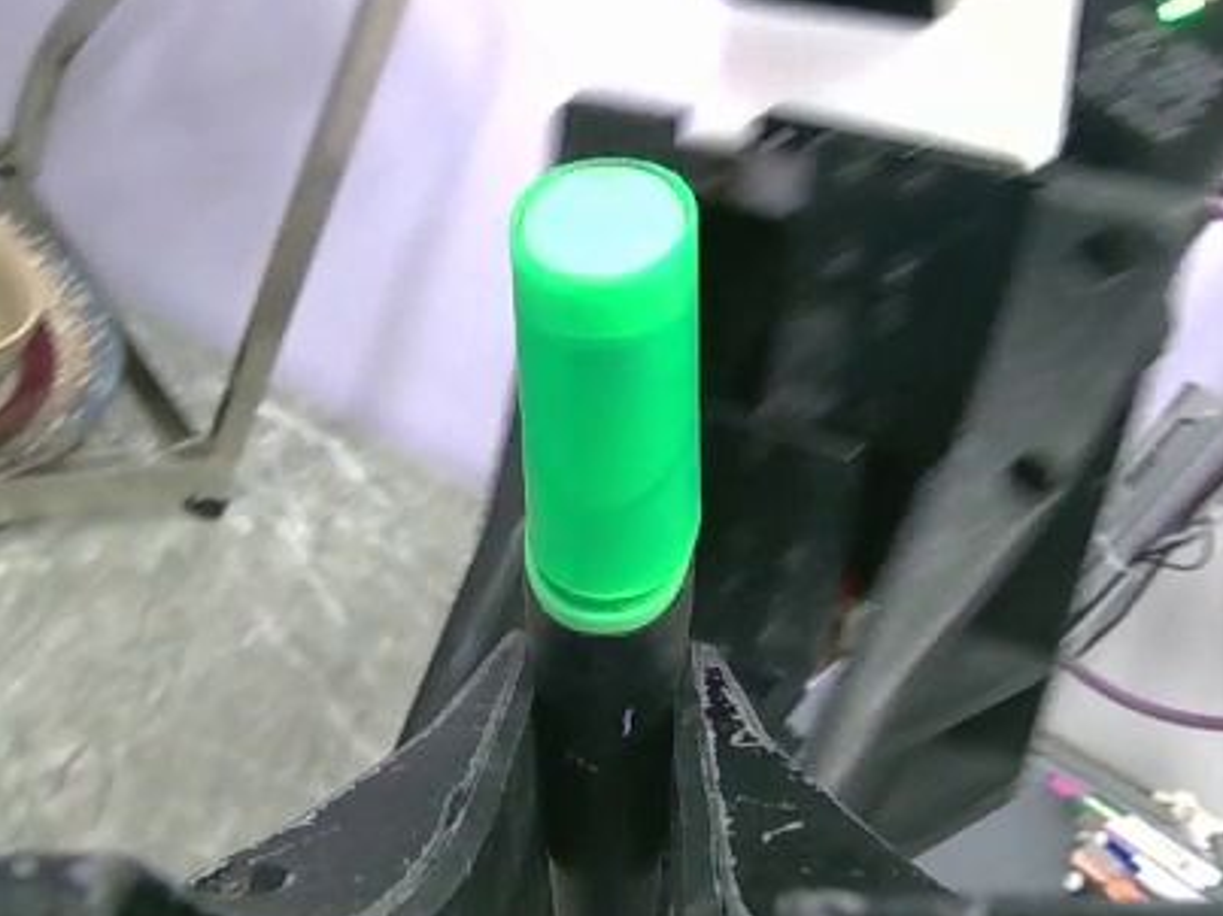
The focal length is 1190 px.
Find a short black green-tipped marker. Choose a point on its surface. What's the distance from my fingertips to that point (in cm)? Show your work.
Where the fingertips would meet: at (619, 664), depth ≈ 14.9 cm
Short black green-tipped marker: at (599, 229), depth ≈ 9.2 cm
Ahead = object depth - fingertip depth = 9.2 - 14.9 = -5.7 cm
Right of the fingertips ≈ 0.1 cm
Down from the fingertips ≈ -4.0 cm
Straight-line distance = sqrt(ahead^2 + right^2 + down^2) = sqrt((-5.7)^2 + 0.1^2 + (-4.0)^2) = 7.0 cm
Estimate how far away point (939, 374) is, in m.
0.20
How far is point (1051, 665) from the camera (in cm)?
19.7
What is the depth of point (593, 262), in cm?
8.9
